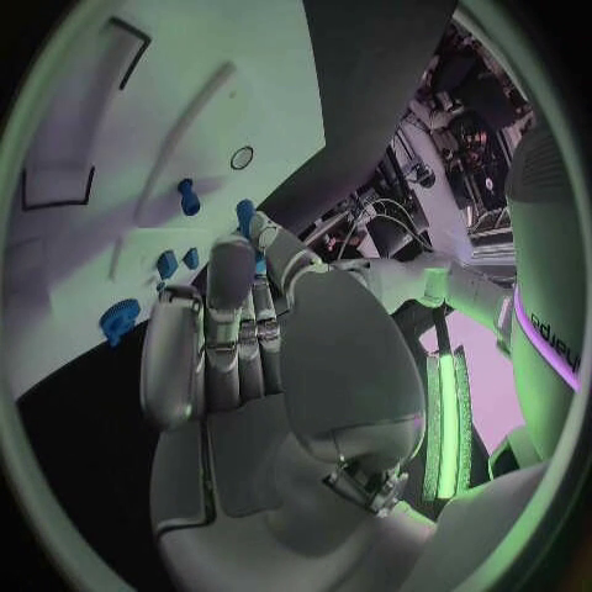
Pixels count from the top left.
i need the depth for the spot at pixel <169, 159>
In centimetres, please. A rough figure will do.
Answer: The camera is 7 centimetres from the spot at pixel <169, 159>.
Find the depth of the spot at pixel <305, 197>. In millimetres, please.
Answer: Maybe 328 millimetres.
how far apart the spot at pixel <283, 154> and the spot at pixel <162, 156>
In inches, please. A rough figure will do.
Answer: Just about 5 inches.
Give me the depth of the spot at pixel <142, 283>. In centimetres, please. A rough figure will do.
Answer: Looks like 16 centimetres.
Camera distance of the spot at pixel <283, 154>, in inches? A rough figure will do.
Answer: 6 inches, roughly.
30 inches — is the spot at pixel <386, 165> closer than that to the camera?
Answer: yes
